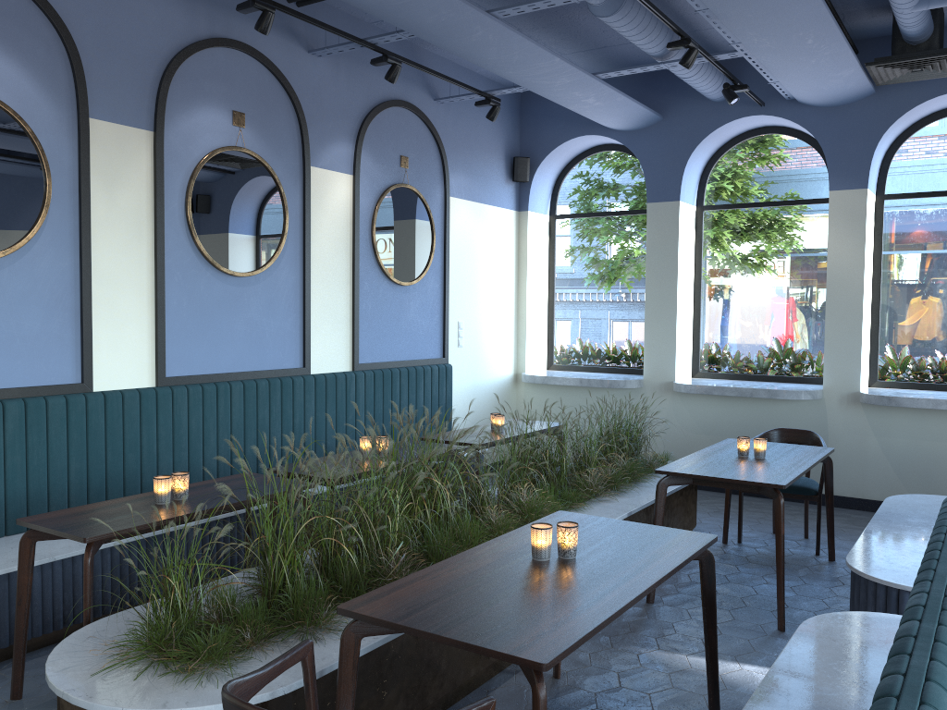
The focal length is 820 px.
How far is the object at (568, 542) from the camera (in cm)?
292.2
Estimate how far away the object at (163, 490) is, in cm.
366.5
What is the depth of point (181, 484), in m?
3.71
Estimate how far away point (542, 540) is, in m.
2.86
